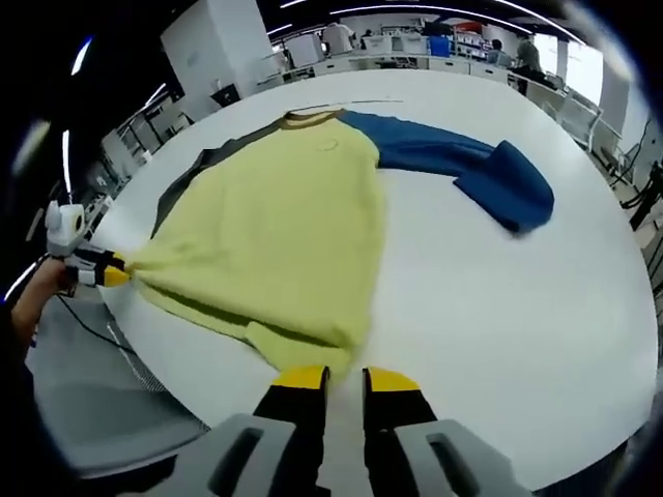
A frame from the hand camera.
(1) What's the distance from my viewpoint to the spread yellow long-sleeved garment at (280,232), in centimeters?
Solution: Close to 19.4cm.
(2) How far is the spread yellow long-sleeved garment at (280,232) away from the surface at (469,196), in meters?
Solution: About 0.184m apart.
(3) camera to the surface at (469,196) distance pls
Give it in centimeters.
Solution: The depth is 17.7cm.
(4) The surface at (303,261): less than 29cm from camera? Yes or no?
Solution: Yes.
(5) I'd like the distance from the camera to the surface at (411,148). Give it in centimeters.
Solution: Somewhere near 22.5cm.
